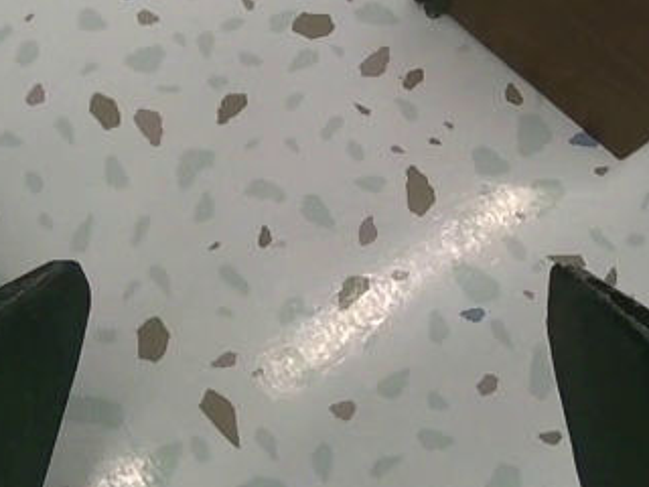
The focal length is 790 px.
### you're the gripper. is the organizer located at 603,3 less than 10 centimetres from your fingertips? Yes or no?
No

